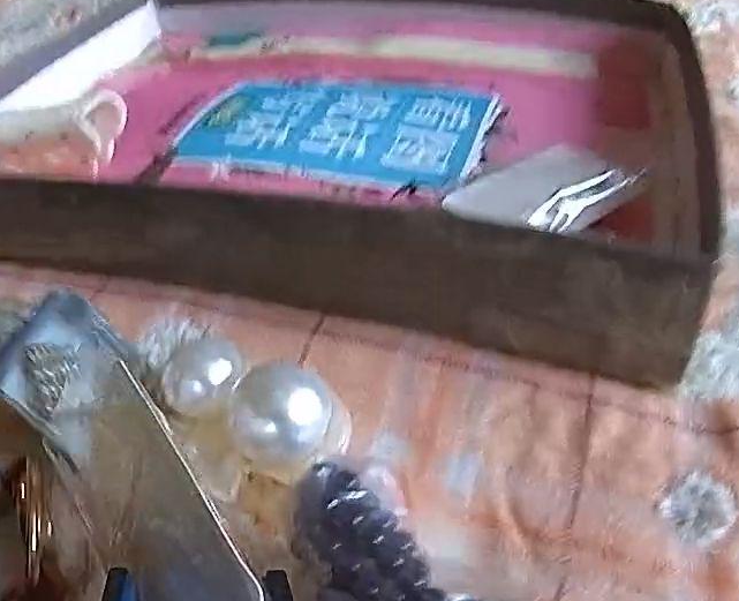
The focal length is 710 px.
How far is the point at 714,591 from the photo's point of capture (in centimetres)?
13.3

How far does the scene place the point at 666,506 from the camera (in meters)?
0.15

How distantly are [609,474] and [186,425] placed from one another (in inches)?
3.95

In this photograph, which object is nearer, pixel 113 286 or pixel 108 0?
pixel 113 286

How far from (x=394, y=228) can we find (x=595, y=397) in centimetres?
6.6

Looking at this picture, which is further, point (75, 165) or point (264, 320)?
point (75, 165)

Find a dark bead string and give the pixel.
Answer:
(411, 595)

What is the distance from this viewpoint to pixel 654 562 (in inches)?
5.53

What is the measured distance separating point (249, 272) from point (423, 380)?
0.193ft

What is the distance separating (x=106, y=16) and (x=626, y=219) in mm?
300

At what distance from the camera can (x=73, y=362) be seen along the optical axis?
0.14m

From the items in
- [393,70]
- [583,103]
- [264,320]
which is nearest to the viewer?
[264,320]

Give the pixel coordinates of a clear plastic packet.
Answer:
[168, 538]

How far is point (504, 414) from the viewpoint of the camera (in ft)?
0.57

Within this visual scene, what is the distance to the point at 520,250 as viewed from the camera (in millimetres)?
164

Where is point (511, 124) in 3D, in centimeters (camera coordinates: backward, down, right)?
(-28.0, -7.2, 6.0)

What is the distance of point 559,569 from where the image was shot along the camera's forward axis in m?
0.14

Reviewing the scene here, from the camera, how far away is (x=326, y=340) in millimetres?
196

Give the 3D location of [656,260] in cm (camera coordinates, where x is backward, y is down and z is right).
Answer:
(-15.2, -1.1, 6.6)

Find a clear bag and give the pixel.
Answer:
(549, 197)
